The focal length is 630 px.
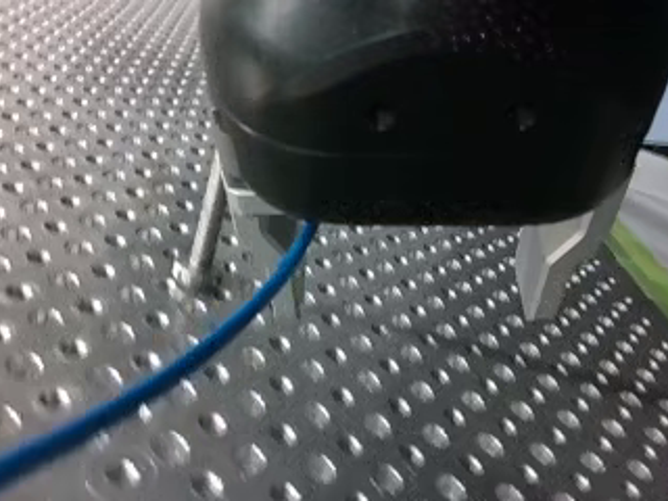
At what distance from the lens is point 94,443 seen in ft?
0.518

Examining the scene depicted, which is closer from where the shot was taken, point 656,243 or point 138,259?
point 138,259

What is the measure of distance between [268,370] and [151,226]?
0.085 m

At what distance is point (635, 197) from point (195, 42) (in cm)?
40.7

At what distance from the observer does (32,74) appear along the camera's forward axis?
33.9cm

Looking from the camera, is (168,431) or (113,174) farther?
(113,174)

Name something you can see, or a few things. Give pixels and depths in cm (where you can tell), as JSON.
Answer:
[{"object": "blue cable", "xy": [178, 362]}, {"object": "thin post", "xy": [203, 239], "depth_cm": 22.2}]

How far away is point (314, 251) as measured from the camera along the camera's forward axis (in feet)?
0.904

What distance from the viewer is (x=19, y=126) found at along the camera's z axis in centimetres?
28.6

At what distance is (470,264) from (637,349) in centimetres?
8.9

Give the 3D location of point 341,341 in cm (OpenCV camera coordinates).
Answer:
(0.3, 3.3, 22.6)

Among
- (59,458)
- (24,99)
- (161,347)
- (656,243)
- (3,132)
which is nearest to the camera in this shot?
(59,458)

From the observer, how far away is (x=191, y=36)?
50.6 centimetres

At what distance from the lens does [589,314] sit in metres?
0.314

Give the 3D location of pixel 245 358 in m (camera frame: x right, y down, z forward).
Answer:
(-0.028, 0.034, 0.202)

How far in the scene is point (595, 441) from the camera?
22.4 cm

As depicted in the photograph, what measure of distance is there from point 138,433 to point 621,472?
15.9 cm

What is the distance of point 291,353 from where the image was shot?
0.211 metres
